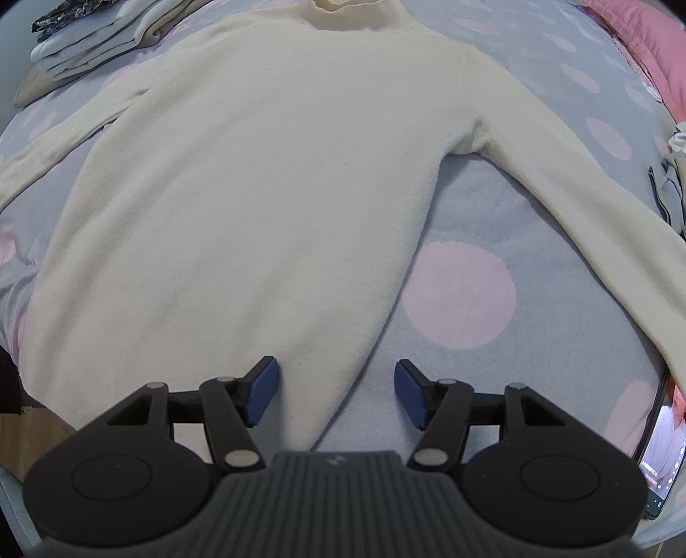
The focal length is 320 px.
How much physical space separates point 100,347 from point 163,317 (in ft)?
0.19

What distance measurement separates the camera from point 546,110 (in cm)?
22.6

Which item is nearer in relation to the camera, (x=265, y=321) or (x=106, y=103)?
(x=265, y=321)

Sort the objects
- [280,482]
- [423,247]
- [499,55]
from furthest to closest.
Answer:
[499,55] > [423,247] > [280,482]

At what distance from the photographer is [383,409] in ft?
0.54

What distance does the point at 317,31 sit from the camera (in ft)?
0.98

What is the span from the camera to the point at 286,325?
0.567ft

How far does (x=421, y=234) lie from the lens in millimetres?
198

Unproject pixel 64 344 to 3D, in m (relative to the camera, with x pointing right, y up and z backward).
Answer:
(-0.205, -0.040, -0.174)

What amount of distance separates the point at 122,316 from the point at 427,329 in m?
0.20

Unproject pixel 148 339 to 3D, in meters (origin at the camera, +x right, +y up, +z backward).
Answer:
(-0.118, -0.031, -0.175)

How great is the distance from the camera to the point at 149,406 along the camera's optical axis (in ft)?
0.26

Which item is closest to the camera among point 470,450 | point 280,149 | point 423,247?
point 470,450

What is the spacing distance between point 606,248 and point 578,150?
10.2cm

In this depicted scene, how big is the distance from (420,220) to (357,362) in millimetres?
95

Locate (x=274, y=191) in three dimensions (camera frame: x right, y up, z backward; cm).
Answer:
(-4.3, 6.5, -20.6)

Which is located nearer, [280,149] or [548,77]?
[280,149]

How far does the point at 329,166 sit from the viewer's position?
212 mm

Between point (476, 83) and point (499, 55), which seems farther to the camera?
point (499, 55)

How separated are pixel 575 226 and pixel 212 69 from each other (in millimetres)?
367

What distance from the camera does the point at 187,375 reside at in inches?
6.55

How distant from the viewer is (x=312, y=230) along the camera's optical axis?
19.4 cm

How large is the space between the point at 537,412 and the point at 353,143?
0.681 feet
